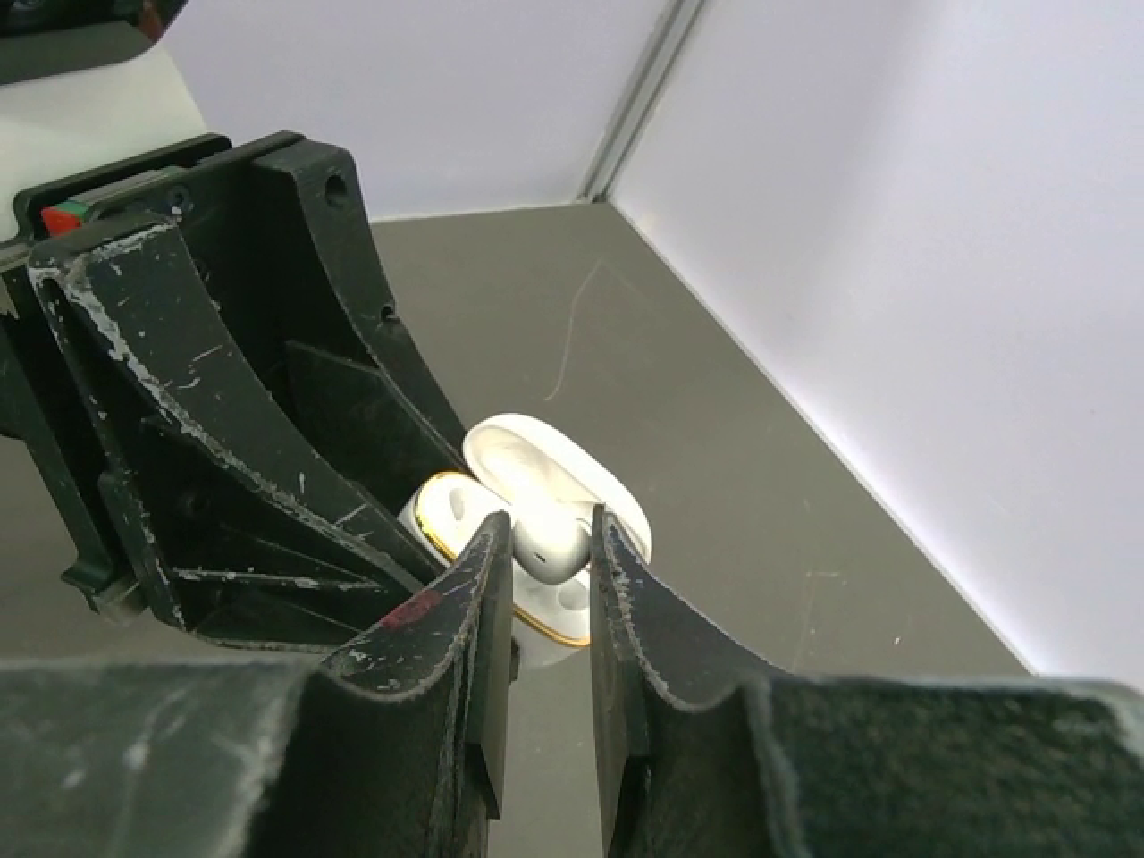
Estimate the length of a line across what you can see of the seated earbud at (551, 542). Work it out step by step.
Real span ≈ 1.8 cm
Opposite edges: (551, 504), (551, 583)
Apparent span = 583 − 504 = 79 px
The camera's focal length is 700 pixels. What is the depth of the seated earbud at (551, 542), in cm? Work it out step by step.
Depth = focal length × real span ÷ apparent span = 700 × 1.8 ÷ 79 = 15.9 cm
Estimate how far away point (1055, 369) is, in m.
0.584
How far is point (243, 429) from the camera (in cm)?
13.4
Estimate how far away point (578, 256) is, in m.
0.753
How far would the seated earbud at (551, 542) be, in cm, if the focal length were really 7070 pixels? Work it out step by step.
Depth = focal length × real span ÷ apparent span = 7070 × 1.8 ÷ 79 = 161.1 cm
